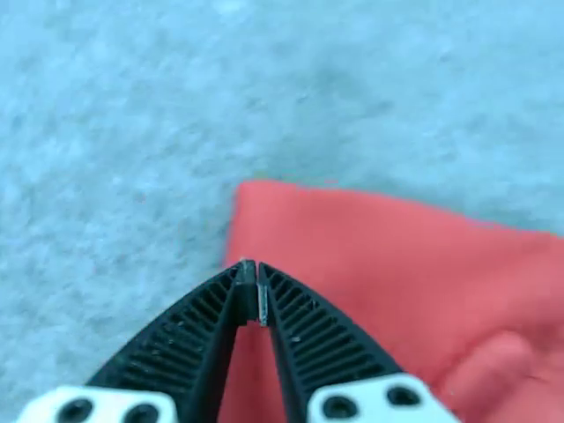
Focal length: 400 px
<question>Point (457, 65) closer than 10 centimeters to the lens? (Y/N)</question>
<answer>N.</answer>
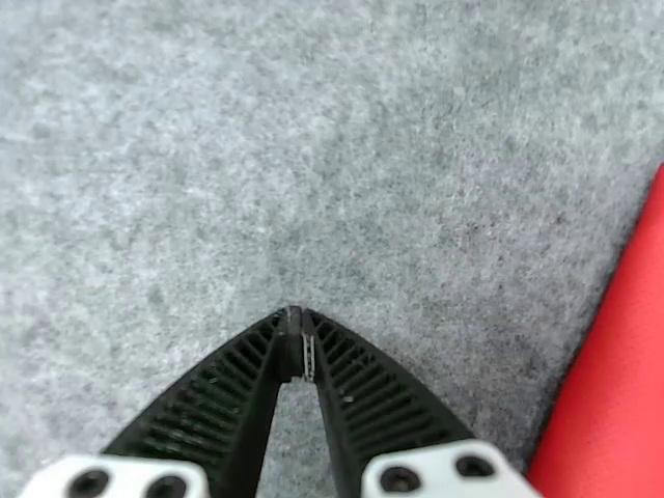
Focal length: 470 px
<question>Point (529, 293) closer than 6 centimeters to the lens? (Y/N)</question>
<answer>N.</answer>
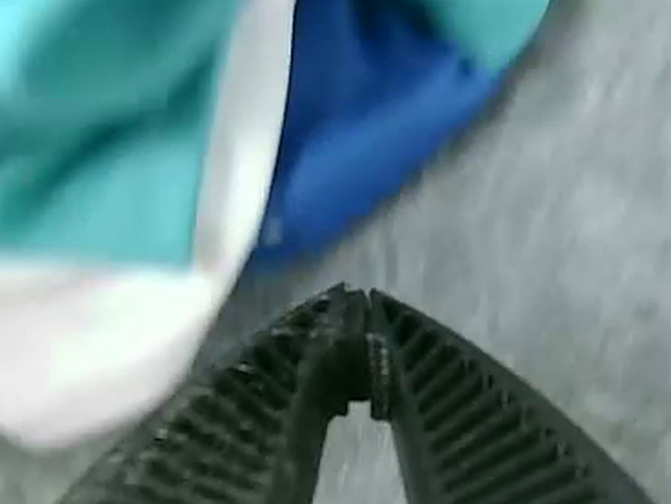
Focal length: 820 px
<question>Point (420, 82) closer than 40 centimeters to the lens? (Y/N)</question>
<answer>Y.</answer>
